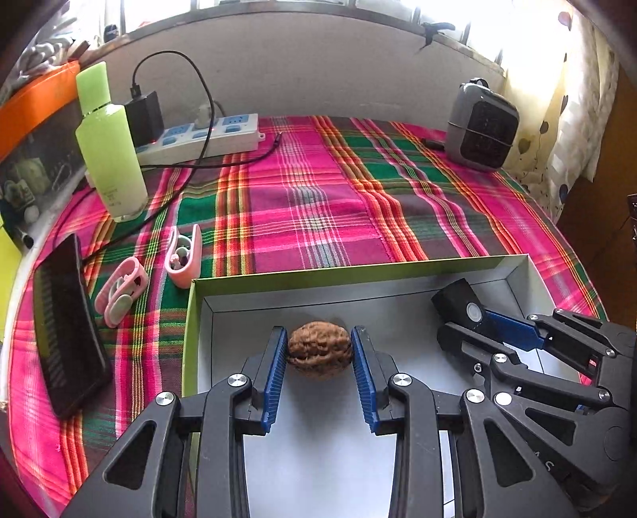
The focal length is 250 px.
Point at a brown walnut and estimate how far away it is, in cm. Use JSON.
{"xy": [319, 351], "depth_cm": 10.4}
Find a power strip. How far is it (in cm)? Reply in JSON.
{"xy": [199, 140], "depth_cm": 22.6}
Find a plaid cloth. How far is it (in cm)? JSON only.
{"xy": [319, 191], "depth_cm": 21.3}
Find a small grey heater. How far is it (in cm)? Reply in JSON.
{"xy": [480, 124], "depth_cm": 23.8}
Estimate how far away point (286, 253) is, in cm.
16.9
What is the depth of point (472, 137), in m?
0.26
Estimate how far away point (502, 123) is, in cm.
22.9
